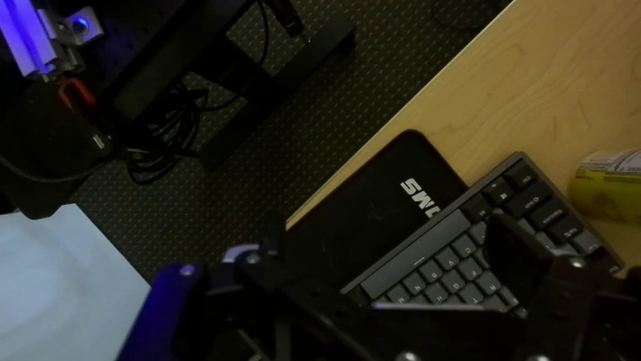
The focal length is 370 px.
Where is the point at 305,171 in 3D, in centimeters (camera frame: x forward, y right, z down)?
(116.2, -4.8, -3.4)

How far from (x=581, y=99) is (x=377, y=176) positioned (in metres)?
0.200

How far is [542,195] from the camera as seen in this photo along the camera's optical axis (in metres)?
0.326

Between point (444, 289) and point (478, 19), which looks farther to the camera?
point (478, 19)

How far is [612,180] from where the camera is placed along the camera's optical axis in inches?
11.29

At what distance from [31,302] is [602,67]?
1155 mm

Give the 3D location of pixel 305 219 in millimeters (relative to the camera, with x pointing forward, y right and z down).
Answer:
(381, -15, 38)

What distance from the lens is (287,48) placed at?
3.771 feet

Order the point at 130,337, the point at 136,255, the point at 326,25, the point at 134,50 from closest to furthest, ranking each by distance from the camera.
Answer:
the point at 130,337 < the point at 134,50 < the point at 326,25 < the point at 136,255

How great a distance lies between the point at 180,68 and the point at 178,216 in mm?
897

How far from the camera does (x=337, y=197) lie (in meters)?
0.375

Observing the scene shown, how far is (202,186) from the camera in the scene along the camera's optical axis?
1.207m

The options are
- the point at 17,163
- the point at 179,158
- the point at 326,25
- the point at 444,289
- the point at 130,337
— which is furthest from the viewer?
the point at 326,25

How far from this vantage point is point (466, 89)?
1.166 feet

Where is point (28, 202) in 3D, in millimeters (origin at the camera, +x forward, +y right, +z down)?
(452, -358, 25)

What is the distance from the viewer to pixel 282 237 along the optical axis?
0.437 feet

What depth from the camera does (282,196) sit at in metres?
1.175

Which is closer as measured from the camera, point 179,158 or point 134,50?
point 134,50

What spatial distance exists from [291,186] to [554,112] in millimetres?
885

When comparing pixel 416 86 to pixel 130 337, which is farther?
pixel 416 86

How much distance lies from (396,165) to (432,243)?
0.272 feet

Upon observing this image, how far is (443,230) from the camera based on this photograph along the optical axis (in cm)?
34.1

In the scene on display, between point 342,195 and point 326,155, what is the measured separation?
784 millimetres
